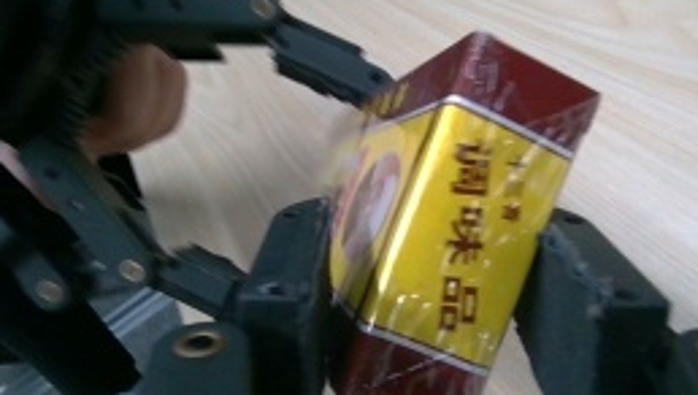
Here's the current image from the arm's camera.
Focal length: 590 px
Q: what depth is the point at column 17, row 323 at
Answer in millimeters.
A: 432mm.
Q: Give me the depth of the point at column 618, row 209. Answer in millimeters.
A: 200mm.
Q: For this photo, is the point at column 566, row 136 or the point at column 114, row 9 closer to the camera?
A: The point at column 566, row 136.
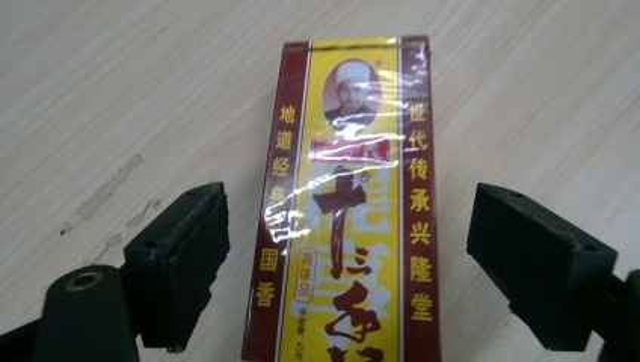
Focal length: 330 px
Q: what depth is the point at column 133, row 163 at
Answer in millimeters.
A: 161mm.
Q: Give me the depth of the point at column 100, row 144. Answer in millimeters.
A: 168mm.
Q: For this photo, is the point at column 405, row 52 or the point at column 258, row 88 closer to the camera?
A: The point at column 405, row 52.
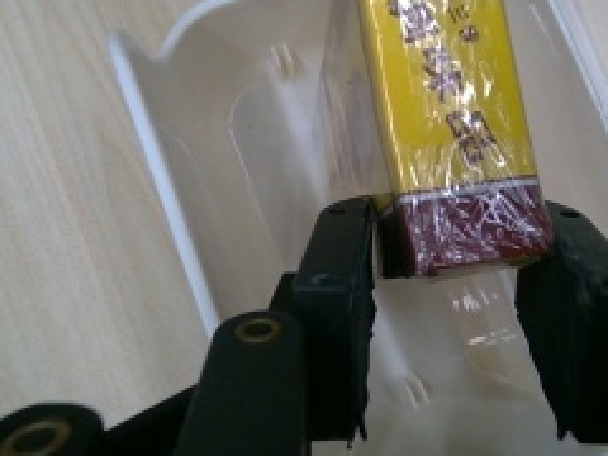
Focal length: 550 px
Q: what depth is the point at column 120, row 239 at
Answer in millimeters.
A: 204mm.
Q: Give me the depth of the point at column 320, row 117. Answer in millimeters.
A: 193mm.
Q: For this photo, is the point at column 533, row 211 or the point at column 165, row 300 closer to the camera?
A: The point at column 533, row 211.
